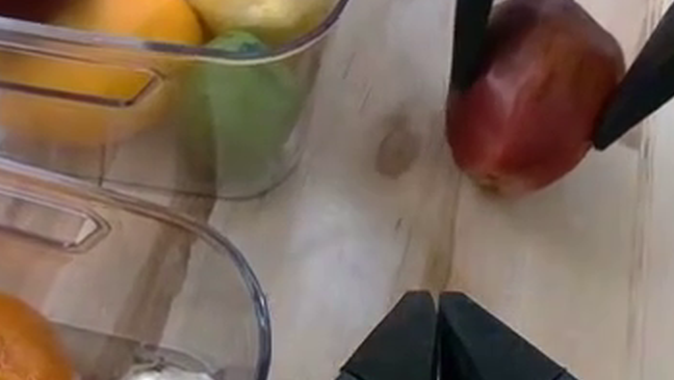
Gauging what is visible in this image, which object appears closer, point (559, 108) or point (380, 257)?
point (559, 108)

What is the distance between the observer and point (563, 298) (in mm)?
254

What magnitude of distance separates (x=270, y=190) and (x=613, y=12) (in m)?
0.210

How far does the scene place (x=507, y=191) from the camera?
261mm

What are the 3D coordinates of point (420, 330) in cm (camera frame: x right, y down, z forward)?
(1.2, 2.0, 8.6)

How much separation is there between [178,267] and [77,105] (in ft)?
0.225

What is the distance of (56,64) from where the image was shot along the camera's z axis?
211 mm

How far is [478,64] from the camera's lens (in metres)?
0.242

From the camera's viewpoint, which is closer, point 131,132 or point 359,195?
point 131,132

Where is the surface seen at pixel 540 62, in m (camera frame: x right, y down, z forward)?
(0.076, -0.047, 0.229)

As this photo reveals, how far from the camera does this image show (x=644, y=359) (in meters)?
0.245

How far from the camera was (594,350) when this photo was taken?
24.5cm

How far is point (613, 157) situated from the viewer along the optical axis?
0.940 ft

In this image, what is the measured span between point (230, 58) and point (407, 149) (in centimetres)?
13.2

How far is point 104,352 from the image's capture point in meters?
0.228

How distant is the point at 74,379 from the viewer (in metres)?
0.186

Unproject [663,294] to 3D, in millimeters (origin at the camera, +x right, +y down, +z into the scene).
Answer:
(142, 45, 259)

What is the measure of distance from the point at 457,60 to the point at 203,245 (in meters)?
0.123

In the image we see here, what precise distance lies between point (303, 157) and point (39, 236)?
10.7 cm

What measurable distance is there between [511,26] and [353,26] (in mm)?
90
